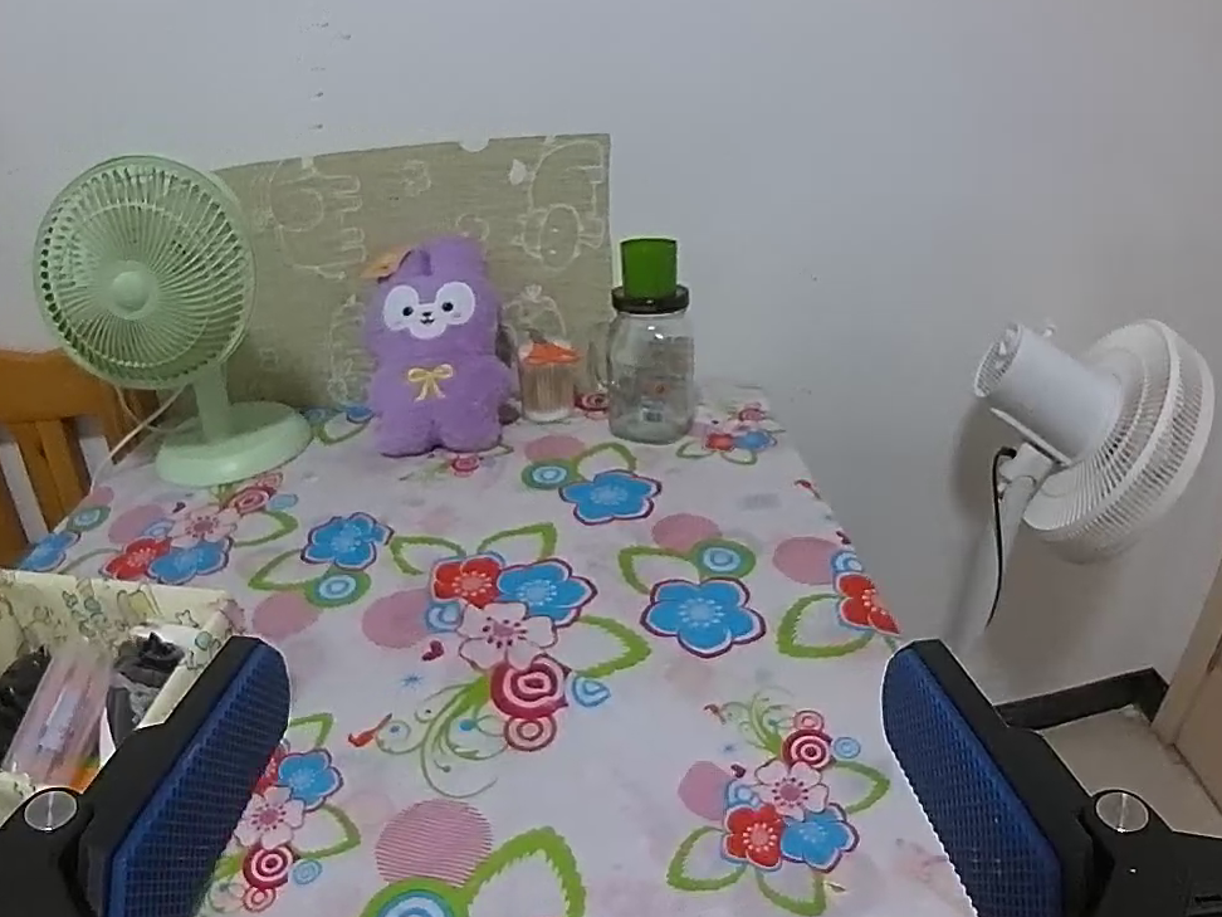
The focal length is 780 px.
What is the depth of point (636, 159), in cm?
76.8
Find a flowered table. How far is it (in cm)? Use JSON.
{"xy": [590, 778], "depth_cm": 37.4}
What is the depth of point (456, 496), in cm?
65.7
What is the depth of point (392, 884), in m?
0.311
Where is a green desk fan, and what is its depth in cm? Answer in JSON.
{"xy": [150, 300], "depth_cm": 57.2}
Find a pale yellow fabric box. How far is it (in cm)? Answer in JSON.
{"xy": [86, 614], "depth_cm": 37.6}
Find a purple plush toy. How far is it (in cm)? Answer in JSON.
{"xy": [433, 351], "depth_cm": 71.9}
